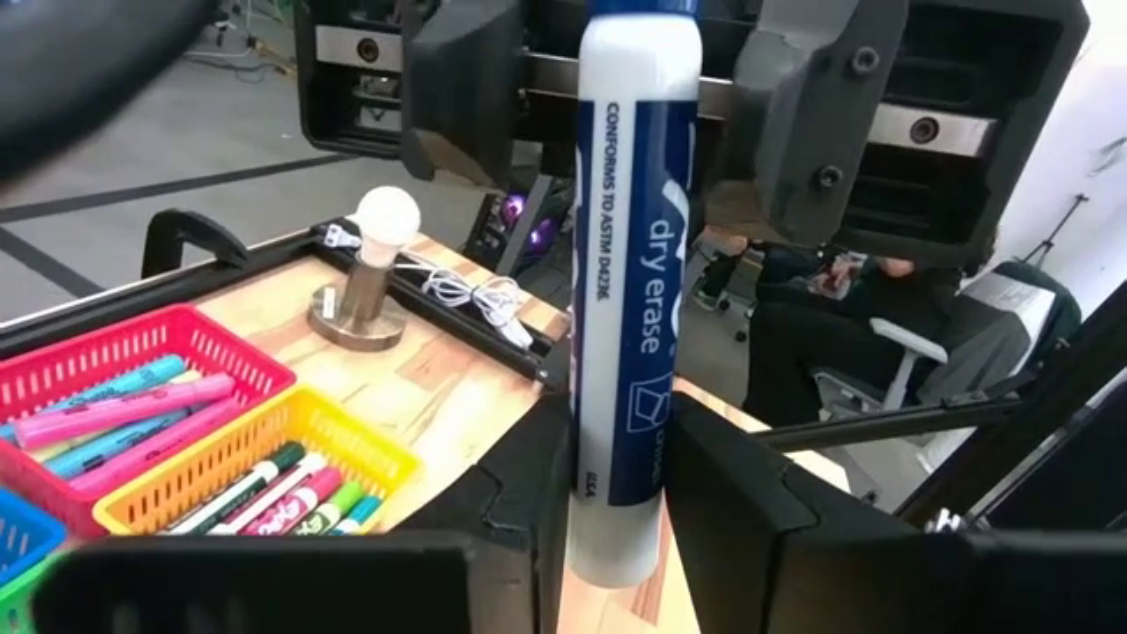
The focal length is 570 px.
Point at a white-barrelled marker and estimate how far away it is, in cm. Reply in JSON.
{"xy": [626, 300], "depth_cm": 8.6}
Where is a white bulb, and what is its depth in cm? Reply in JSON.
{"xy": [384, 221], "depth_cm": 53.2}
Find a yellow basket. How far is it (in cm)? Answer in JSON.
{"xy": [344, 458], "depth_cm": 41.6}
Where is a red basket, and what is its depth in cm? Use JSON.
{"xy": [106, 361], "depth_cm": 39.0}
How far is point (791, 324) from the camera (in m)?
2.065
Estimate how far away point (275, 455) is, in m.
0.400
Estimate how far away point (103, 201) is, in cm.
202.0
